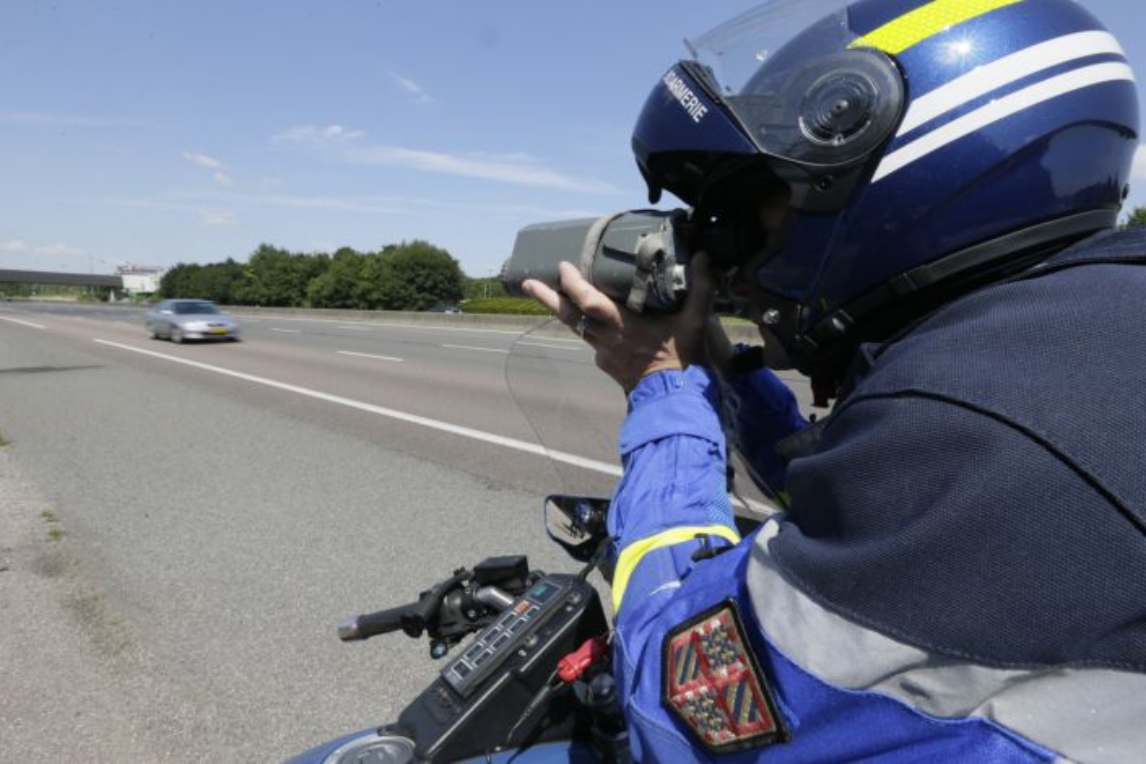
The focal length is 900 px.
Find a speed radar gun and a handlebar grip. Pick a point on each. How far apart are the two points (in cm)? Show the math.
Speed radar gun: pixel (612, 256), depth ≈ 95.4 cm
Handlebar grip: pixel (374, 623), depth ≈ 103.4 cm
Gap in the image plane ≈ 49.0 cm
Depth gap = 103.4 - 95.4 = 8.0 cm
Total distance = √(gap in the image plane² + depth gap²) = √(49.0² + 8.0²) = 49.6 cm
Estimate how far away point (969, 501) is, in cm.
58.3
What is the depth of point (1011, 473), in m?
0.578
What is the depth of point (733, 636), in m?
0.683
